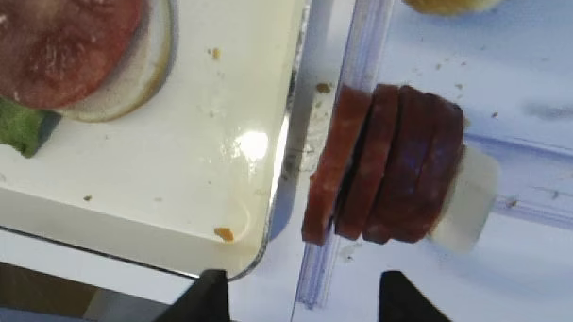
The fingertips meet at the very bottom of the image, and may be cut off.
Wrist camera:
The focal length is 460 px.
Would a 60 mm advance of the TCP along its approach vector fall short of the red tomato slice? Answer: yep
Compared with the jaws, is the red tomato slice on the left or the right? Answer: Left, I think.
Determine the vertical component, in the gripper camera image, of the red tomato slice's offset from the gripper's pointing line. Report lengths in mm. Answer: Offset is 65 mm up.
